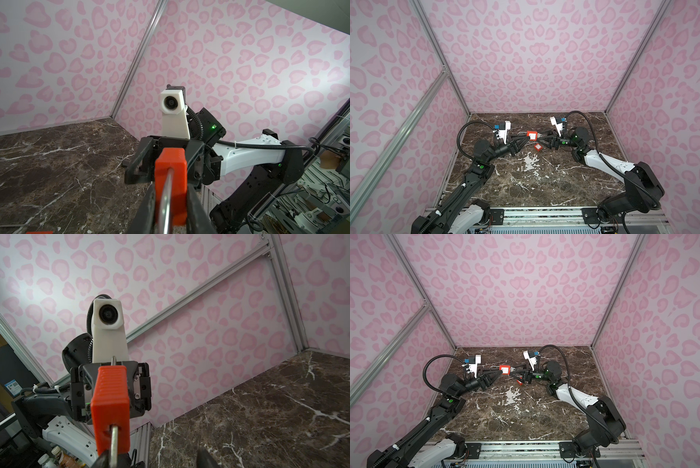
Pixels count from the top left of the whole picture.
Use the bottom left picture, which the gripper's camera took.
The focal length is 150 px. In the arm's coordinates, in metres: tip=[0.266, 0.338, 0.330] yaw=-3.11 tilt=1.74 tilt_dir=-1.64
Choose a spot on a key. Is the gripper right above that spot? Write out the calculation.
Key: pixel (113, 444)
Spot straight below the gripper: (151, 457)
Error right in the picture ≈ -0.009 m
Error up in the picture ≈ -0.009 m (measured in the arm's xy plane; from this camera angle, the point appears above the landing spot)
Picture right, in the arm's axes = (cos(yaw), sin(yaw)) = (cos(-3.11), sin(-3.11)) = (-1.000, -0.032)
Picture up, in the arm's axes = (-sin(yaw), cos(yaw)) = (0.032, -1.000)
Move = error right × picture right + error up × picture up = -0.009 × (-1.000, -0.032) + (-0.009) × (0.032, -1.000) = (0.009, 0.009) m
Goal = tip + move = (0.266, 0.338) + (0.009, 0.009) = (0.275, 0.347) m
Distance to move = √(0.009² + 0.009²) = 0.013 m
Lined up (within 0.02 m)? 0.013 < 0.02, so yes
